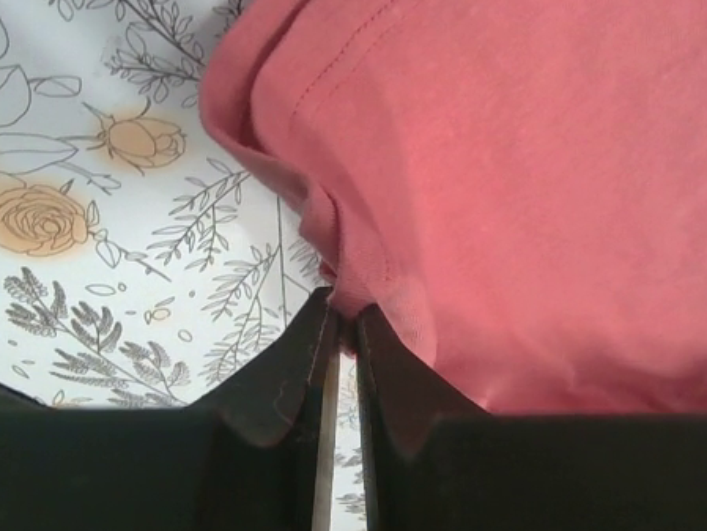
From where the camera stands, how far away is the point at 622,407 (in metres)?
0.365

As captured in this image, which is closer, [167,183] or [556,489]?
[556,489]

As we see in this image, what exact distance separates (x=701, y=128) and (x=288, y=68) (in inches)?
5.73

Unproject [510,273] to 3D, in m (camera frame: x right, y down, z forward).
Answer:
(0.059, 0.003, 0.233)

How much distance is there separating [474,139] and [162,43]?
9.1 cm

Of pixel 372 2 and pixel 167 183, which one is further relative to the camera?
pixel 167 183

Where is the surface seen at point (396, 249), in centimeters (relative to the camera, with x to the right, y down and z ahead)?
(1.3, -0.5, 19.5)

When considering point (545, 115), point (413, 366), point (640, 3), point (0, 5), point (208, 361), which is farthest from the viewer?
point (208, 361)

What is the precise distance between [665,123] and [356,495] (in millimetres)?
300

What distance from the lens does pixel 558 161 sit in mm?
197

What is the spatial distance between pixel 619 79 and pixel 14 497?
0.186 m

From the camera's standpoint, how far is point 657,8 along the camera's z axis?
16.1cm

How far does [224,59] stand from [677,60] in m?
0.131

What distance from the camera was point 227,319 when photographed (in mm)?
222

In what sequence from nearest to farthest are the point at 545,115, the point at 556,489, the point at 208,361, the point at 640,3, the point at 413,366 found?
1. the point at 556,489
2. the point at 413,366
3. the point at 640,3
4. the point at 545,115
5. the point at 208,361

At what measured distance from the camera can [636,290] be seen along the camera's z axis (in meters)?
0.276

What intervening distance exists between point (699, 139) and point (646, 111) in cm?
3.3

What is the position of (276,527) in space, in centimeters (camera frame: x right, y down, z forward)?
(-0.8, 2.6, 6.3)

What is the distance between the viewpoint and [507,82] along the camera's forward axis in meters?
0.167

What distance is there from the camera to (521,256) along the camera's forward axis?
0.750 ft

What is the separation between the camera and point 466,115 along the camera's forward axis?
0.565 ft

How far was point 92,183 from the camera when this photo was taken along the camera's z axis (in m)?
0.161

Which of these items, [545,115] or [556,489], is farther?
[545,115]
